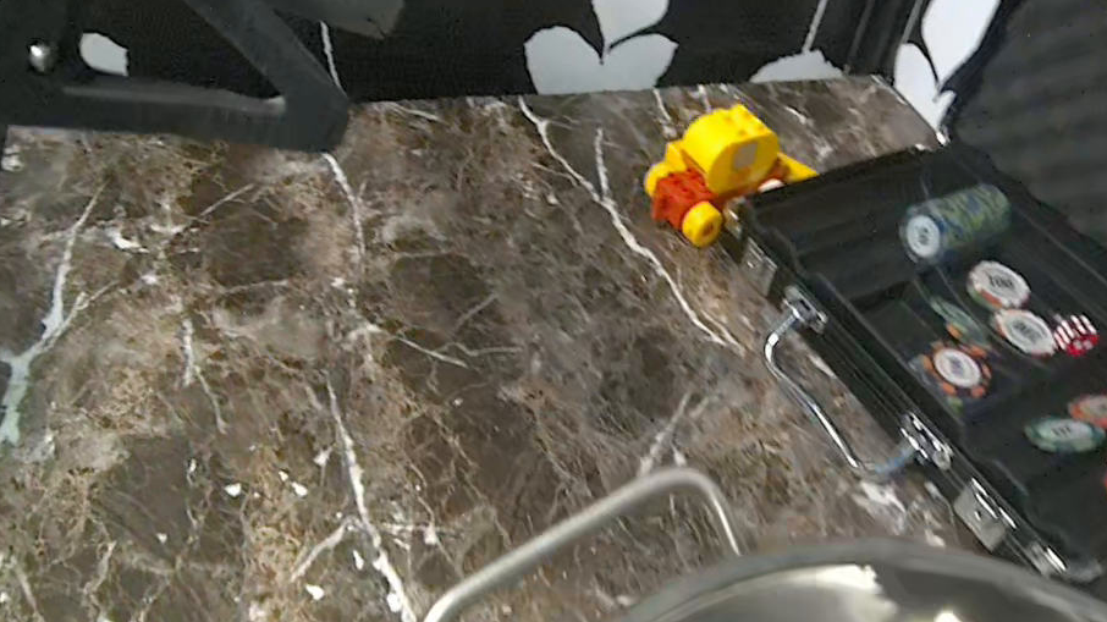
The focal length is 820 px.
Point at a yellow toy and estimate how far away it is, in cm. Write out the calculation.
Position in the image: (722, 163)
Endpoints: (653, 215), (774, 134)
Size in the image = √((774 - 653)² + (215 - 134)²) = 146 px
Physical size ≈ 9.5 cm
Distance = focal length × physical size / size in the image = 820 × 9.5 / 146 = 53.4 cm
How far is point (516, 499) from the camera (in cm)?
42.2
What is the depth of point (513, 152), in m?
0.611
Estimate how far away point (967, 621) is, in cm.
23.9
